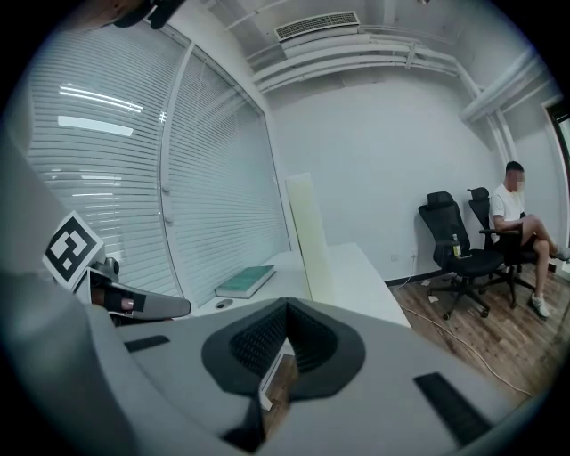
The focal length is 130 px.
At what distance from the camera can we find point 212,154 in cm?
61.7

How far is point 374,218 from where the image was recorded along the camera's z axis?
4.262 ft

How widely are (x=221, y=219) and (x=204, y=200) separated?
12.5 centimetres

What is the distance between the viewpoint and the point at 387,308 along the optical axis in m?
0.238

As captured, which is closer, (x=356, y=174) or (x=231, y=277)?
(x=231, y=277)

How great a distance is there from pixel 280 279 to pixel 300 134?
1.589 metres

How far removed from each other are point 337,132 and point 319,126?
0.220 meters

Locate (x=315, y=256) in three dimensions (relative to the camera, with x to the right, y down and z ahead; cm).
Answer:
(6.2, 5.8, 28.1)

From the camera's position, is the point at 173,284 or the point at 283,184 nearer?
the point at 173,284

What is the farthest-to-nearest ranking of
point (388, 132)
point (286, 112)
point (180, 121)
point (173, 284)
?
point (286, 112) > point (388, 132) > point (180, 121) > point (173, 284)

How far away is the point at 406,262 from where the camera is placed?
4.093 ft

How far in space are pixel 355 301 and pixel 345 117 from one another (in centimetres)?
186.3

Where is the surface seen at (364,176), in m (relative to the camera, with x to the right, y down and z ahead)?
(0.835, -0.568, 1.272)

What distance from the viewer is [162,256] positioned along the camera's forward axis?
34.4 centimetres

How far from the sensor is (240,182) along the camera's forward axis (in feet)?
2.707

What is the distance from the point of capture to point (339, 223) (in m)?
1.384

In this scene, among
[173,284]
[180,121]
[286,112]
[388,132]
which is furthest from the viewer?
[286,112]

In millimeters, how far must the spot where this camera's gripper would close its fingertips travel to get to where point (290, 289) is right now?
385

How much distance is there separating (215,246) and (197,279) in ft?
0.549

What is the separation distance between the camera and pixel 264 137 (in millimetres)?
1271

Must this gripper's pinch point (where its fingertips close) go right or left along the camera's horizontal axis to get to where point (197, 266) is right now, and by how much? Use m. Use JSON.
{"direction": "left", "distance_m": 0.343}

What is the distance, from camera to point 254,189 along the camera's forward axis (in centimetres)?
96.3

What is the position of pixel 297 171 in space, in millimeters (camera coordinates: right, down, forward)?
(124, -655, 1438)

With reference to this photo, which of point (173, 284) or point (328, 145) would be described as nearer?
point (173, 284)

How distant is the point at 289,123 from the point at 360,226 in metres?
1.502

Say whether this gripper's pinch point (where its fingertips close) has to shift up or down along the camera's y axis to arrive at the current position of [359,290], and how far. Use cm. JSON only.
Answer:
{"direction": "down", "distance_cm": 12.5}

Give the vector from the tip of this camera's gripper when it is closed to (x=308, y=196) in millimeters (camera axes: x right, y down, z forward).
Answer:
(52, -123, 168)
